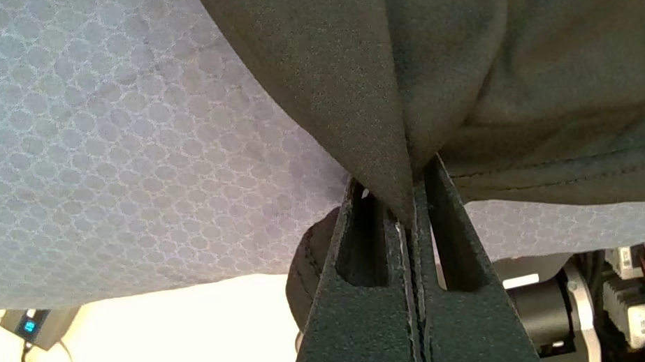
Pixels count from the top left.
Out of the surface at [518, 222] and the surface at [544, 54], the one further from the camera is the surface at [518, 222].
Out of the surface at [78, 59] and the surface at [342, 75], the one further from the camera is the surface at [78, 59].
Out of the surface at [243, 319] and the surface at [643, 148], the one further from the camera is the surface at [243, 319].
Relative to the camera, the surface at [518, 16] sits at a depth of 0.124 m.
